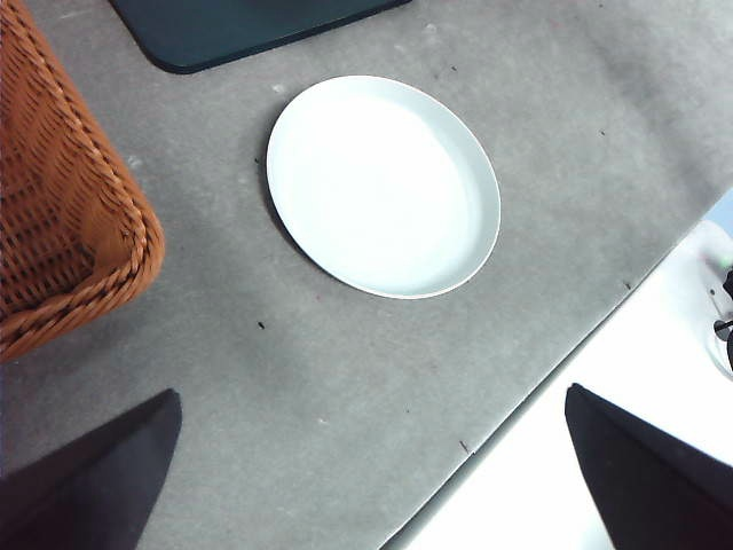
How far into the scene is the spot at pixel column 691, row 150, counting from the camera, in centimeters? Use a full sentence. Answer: The spot at pixel column 691, row 150 lies at roughly 56.5 centimetres from the camera.
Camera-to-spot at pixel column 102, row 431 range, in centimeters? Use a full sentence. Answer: The z-distance from the camera to the spot at pixel column 102, row 431 is 9.9 centimetres.
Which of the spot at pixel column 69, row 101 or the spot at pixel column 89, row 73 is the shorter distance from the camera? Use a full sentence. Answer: Between the spot at pixel column 69, row 101 and the spot at pixel column 89, row 73, the one more in the foreground is the spot at pixel column 69, row 101.
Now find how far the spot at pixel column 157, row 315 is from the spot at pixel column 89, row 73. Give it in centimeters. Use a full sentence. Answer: The segment joining the spot at pixel column 89, row 73 and the spot at pixel column 157, row 315 has a length of 17.8 centimetres.
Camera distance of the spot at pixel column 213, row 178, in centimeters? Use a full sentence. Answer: The distance from the camera to the spot at pixel column 213, row 178 is 36.2 centimetres.
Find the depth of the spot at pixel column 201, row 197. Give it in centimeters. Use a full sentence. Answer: The depth at the spot at pixel column 201, row 197 is 35.4 centimetres.
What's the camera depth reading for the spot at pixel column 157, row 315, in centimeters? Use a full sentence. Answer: The z-distance from the camera to the spot at pixel column 157, row 315 is 31.8 centimetres.
